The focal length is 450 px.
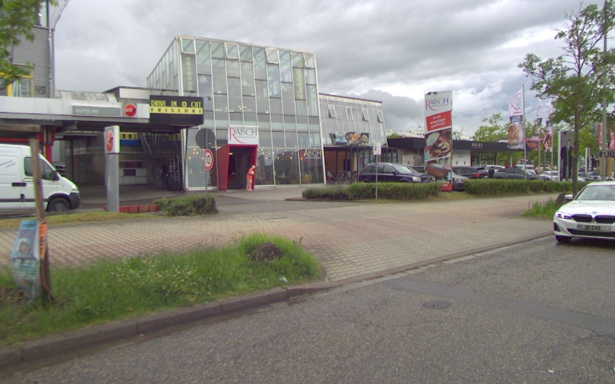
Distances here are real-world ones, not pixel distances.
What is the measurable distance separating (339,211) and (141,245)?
26.0 ft

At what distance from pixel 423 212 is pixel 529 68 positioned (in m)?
8.21

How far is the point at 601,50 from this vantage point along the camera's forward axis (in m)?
18.2

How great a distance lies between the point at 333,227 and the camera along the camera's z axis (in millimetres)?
11144

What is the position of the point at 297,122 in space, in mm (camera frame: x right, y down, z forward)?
(-775, -5204, 34423)

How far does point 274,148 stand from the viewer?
33.0 m

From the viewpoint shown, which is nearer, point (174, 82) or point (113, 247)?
point (113, 247)

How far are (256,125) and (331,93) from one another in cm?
1435

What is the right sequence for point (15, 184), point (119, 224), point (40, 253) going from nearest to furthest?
point (40, 253) → point (119, 224) → point (15, 184)

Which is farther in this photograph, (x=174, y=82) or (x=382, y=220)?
(x=174, y=82)

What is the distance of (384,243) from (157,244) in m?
4.56

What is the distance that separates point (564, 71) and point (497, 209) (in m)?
5.79

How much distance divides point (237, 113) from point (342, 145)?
1088 centimetres

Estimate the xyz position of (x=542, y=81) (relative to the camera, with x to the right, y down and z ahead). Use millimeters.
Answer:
(8867, -4055, 17627)

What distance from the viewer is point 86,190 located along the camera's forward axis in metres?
30.0

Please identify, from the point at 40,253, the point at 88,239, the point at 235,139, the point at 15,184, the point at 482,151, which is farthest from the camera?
the point at 482,151

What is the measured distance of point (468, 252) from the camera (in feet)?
30.1

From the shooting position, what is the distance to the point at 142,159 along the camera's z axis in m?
37.5

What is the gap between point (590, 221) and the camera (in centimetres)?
1065

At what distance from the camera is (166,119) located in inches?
966

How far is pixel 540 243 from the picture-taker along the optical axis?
35.3 feet

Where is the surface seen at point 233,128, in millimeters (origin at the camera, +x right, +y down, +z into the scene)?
(-4921, -4058, 28864)

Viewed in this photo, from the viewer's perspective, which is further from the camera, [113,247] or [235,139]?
[235,139]
